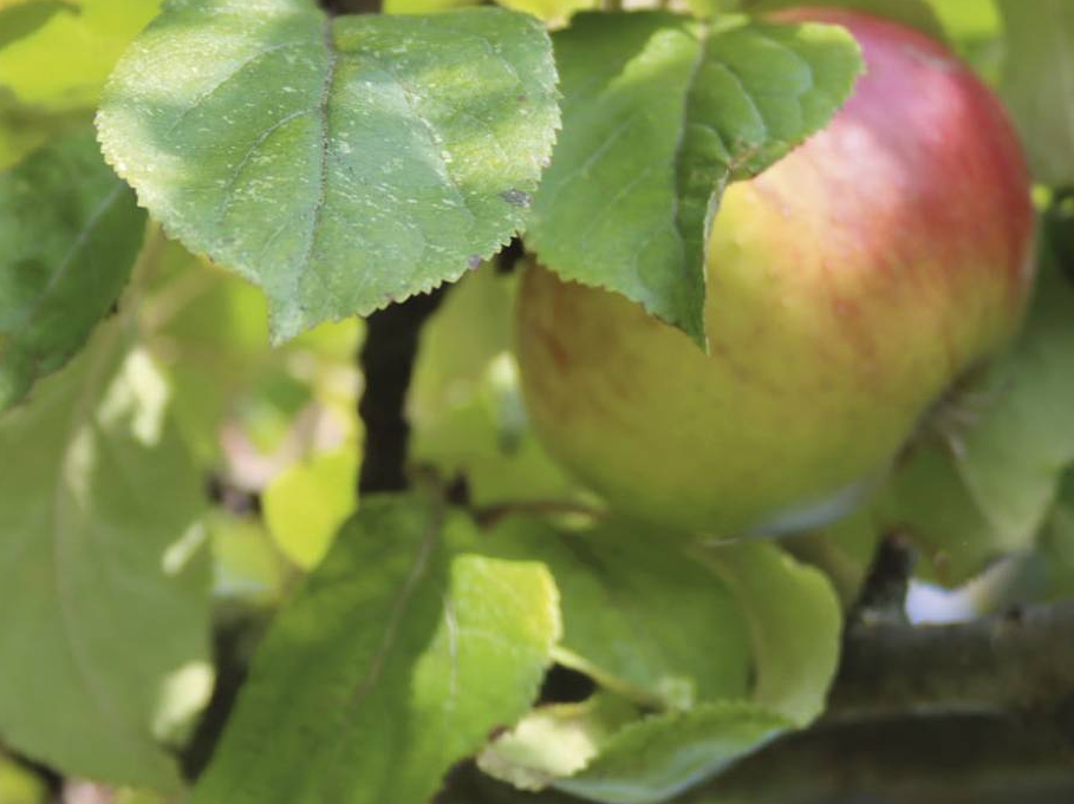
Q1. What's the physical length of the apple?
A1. 2.8 inches

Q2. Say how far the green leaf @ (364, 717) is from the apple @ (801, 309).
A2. 3.0 inches

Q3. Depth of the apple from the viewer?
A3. 16.5 inches

